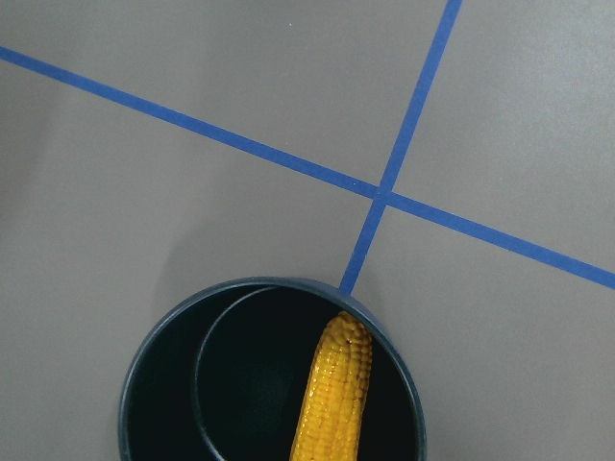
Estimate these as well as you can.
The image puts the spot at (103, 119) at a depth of 35 cm.
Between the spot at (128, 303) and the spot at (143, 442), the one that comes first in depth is the spot at (143, 442).
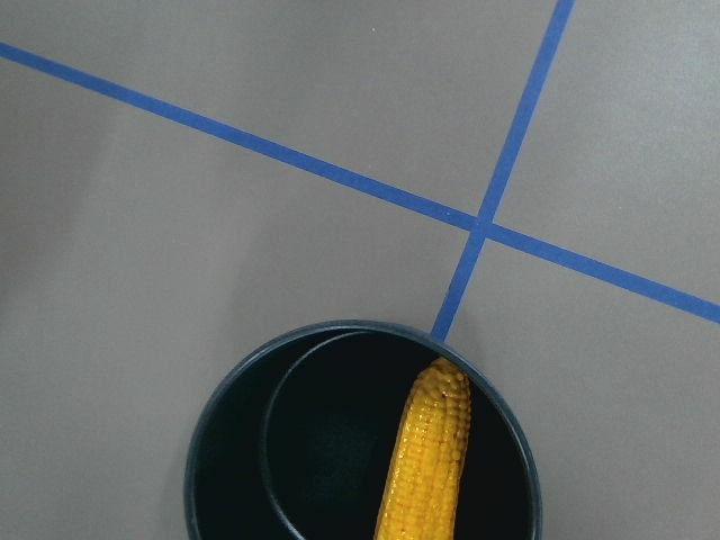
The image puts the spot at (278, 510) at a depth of 33 cm.
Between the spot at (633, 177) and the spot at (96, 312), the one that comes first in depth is the spot at (633, 177).
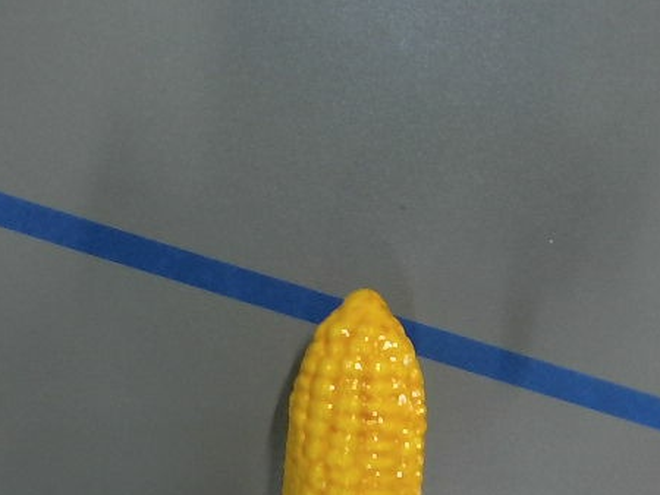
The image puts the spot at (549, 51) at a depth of 20 cm.
